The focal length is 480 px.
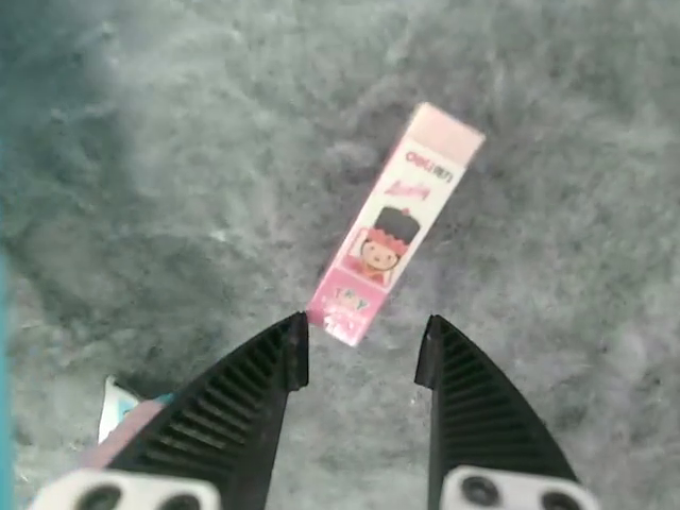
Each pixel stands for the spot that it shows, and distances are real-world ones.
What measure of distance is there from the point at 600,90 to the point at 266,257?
92 millimetres

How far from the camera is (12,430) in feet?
0.505

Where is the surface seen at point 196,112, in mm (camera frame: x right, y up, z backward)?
(-39, 36, -120)

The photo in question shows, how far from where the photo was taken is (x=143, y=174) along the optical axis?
12.6cm

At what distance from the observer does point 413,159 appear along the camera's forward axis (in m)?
0.105

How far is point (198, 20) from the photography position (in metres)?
0.114

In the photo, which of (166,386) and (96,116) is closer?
(96,116)

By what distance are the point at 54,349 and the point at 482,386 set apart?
0.407ft

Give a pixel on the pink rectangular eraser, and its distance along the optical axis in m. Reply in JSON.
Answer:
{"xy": [393, 239], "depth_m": 0.111}

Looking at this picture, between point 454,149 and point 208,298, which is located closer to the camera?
point 454,149

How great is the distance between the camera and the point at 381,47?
113 mm

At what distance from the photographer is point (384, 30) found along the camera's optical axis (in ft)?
0.367

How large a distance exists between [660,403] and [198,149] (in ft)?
0.475

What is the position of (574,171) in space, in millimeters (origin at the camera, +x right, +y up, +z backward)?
(55, 21, -119)

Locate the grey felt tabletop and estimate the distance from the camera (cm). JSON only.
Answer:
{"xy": [553, 128], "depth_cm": 11.6}

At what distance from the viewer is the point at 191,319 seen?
0.452ft

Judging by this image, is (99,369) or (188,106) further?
(99,369)

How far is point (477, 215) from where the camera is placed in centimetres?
12.4

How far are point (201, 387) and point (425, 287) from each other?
6.3cm
